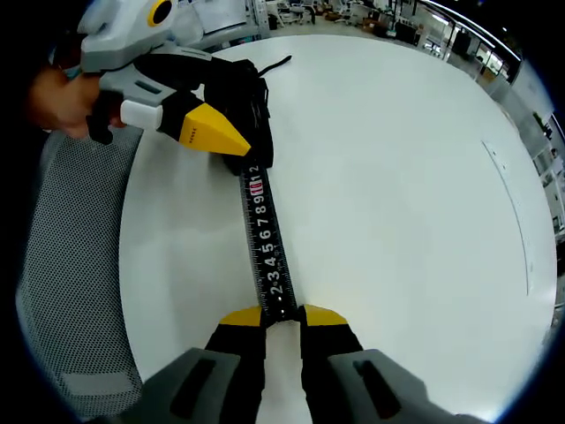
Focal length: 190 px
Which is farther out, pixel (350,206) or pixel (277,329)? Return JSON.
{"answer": "pixel (350,206)"}
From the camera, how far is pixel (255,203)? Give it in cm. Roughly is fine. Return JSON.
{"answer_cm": 14}
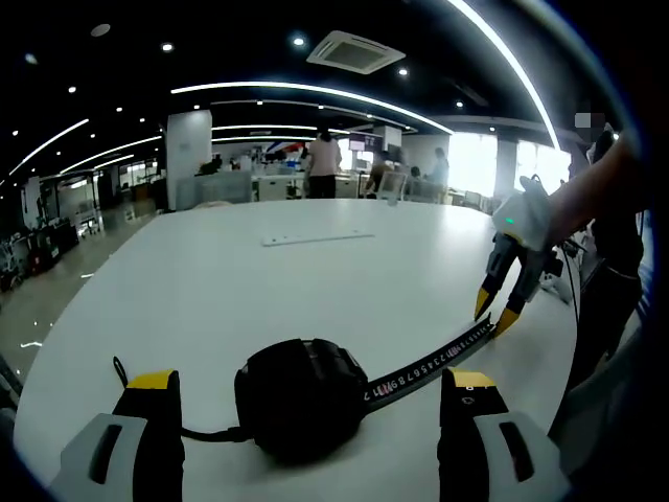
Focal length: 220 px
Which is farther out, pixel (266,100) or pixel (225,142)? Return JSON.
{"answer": "pixel (225,142)"}
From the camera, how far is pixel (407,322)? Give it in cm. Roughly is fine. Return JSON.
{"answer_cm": 27}
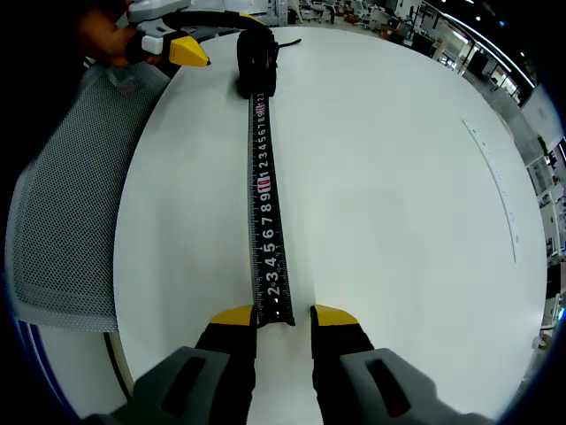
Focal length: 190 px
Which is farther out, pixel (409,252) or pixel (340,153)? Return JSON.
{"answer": "pixel (340,153)"}
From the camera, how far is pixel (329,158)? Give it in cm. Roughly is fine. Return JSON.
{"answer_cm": 17}
